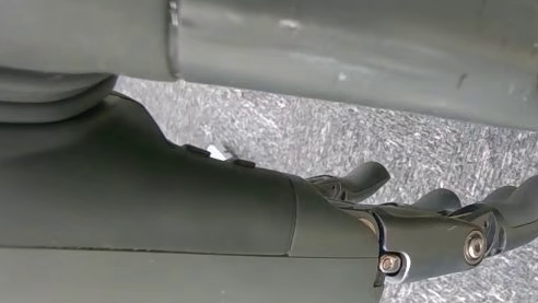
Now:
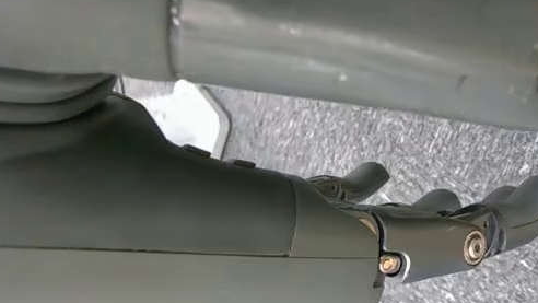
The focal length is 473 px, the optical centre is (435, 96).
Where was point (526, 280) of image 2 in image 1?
out of view
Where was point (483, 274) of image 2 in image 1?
out of view
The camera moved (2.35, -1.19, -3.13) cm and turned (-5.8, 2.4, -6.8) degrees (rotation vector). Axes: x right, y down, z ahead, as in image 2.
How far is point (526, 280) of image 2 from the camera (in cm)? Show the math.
Match in image 1: out of view, so can't triangulate
Estimated depth ≈ 73.4 cm
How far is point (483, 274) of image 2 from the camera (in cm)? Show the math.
Match in image 1: out of view, so can't triangulate
Estimated depth ≈ 78.4 cm
